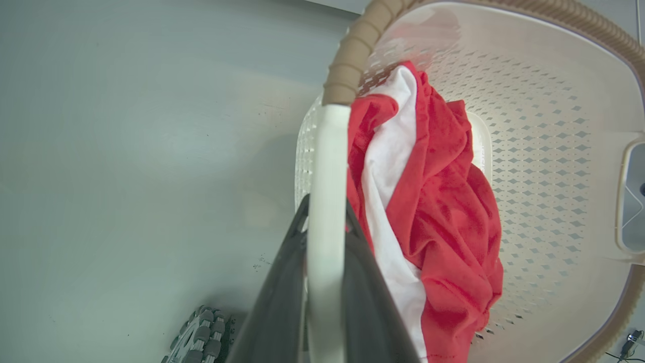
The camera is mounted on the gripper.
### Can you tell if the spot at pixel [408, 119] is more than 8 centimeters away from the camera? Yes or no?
yes

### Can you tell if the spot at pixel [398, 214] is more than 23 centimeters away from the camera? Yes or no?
no

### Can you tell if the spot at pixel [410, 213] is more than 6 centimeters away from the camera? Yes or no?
yes

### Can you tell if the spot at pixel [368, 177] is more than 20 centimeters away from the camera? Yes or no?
no

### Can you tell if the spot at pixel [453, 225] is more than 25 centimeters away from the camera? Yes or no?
no

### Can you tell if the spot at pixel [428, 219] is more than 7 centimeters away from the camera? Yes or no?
yes

